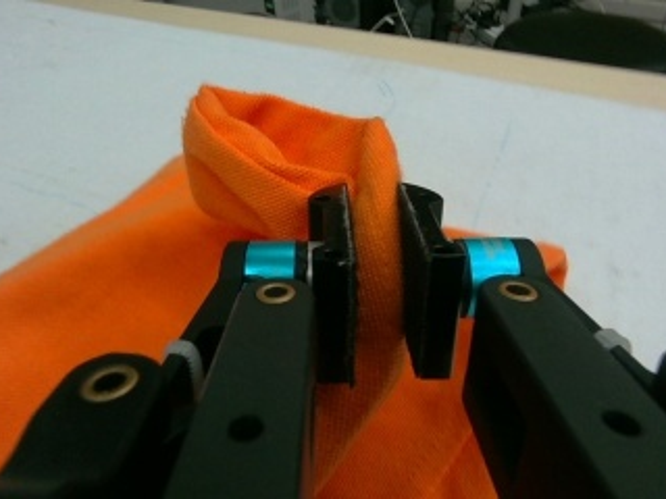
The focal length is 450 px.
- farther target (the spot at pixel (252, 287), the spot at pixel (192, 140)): the spot at pixel (192, 140)
